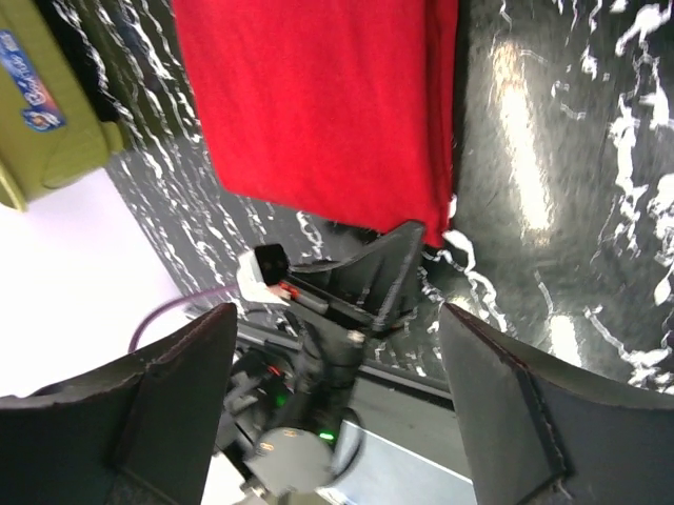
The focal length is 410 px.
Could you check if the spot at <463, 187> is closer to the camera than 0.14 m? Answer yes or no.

No

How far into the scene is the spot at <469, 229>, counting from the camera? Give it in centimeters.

Looks like 30.0 cm.

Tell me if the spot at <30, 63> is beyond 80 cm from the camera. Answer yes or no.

No

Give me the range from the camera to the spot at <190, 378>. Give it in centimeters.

Looks like 10.4 cm.

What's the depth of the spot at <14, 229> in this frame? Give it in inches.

28.7 in.

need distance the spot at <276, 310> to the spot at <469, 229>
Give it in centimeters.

It's about 37.1 cm.

